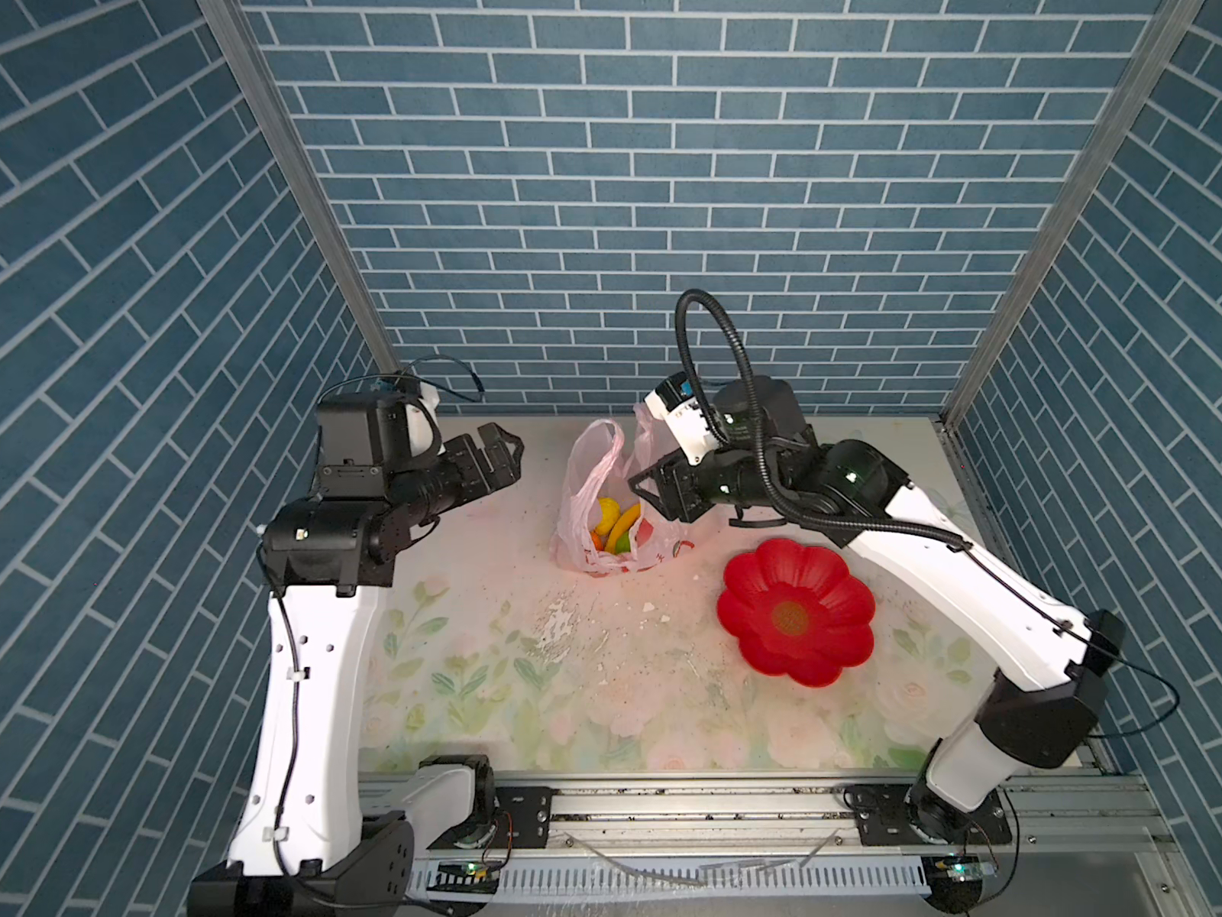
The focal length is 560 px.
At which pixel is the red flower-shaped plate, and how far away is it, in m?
(796, 611), 0.947 m
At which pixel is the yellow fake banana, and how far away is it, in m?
(609, 523), 1.011 m
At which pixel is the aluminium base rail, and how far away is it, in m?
(806, 844), 0.744 m
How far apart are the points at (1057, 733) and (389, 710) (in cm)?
84.7
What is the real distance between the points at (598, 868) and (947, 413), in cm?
110.1
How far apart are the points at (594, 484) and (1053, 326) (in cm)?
83.5
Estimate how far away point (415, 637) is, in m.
0.915
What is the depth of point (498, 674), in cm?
87.7
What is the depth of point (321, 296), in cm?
95.2
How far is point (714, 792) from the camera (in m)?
0.787
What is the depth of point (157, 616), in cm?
62.6
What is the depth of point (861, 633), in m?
0.881
